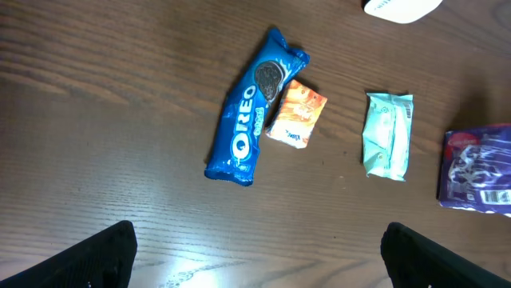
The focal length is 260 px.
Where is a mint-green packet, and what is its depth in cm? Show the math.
Pixel: (387, 130)
Opposite edges: (382, 176), (390, 94)
Size in pixels = sqrt((390 - 382)^2 + (176 - 94)^2) = 82 px
Physical size ≈ 11.7 cm
Depth = focal length * physical size / size in pixels = 260 * 11.7 / 82 = 37.1 cm
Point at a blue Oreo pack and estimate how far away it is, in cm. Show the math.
Pixel: (279, 62)
Opposite edges: (221, 179), (285, 41)
Size in pixels = sqrt((285 - 221)^2 + (179 - 41)^2) = 152 px
Physical size ≈ 18.5 cm
Depth = focal length * physical size / size in pixels = 260 * 18.5 / 152 = 31.6 cm
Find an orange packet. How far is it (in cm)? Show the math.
Pixel: (302, 103)
Opposite edges: (284, 142), (310, 89)
Size in pixels = sqrt((310 - 284)^2 + (142 - 89)^2) = 59 px
Physical size ≈ 7.2 cm
Depth = focal length * physical size / size in pixels = 260 * 7.2 / 59 = 31.7 cm
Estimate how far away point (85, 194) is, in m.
0.29
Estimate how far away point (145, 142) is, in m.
0.30
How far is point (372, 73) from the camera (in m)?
0.38
